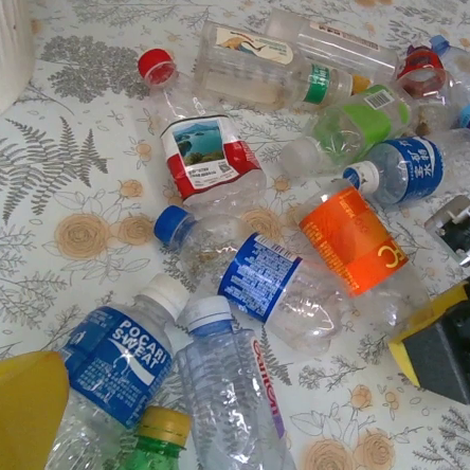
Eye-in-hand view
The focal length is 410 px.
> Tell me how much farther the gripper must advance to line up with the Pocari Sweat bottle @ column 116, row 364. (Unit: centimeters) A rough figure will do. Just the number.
10
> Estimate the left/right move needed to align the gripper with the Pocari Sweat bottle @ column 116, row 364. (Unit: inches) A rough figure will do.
left 3
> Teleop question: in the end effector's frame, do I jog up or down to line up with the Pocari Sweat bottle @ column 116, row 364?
down
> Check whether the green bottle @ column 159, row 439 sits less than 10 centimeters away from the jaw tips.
nope
